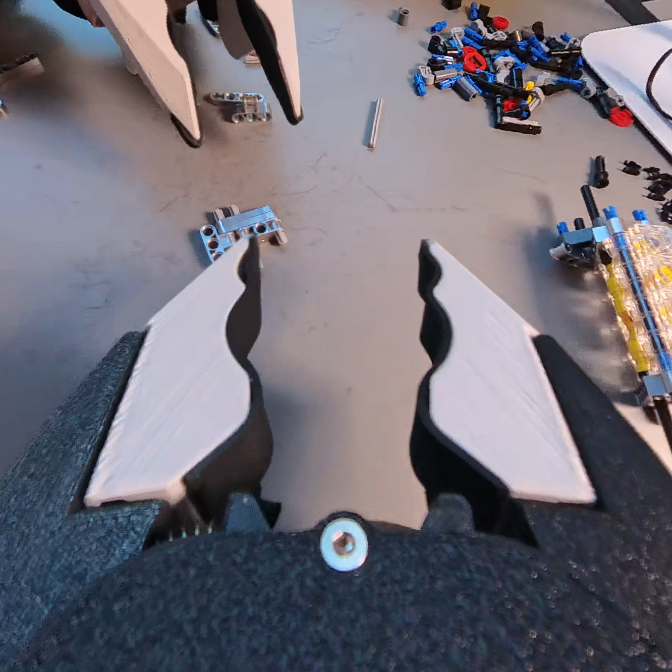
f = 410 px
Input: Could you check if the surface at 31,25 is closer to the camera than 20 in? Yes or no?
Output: Yes
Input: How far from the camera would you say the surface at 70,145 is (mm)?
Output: 211 mm from the camera.
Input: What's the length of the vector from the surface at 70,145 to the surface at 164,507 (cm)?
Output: It comes to 22.9 cm.
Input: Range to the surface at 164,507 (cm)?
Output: Depth: 6.4 cm.
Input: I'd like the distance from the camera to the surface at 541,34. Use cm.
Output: It's roughly 27.1 cm from the lens.
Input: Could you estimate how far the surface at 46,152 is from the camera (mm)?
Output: The camera is 208 mm from the surface at 46,152.
